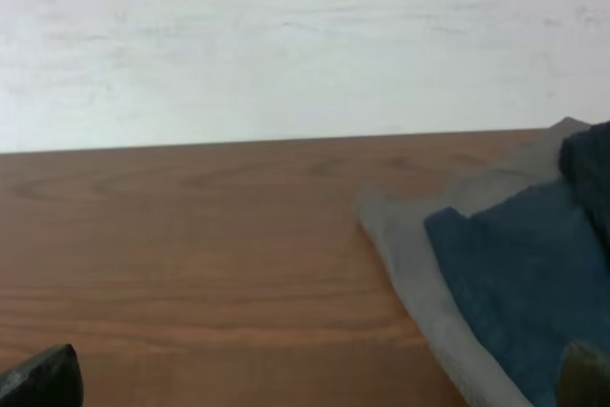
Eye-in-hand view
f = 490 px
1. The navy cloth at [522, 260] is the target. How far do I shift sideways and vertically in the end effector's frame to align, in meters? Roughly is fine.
You'd move 0.14 m to the right and 0.10 m down.
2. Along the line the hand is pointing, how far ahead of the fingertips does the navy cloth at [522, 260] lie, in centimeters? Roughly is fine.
Still 22 cm.
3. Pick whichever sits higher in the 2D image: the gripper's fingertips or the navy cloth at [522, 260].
In the 2D image, the navy cloth at [522, 260] appears higher than the gripper's fingertips.
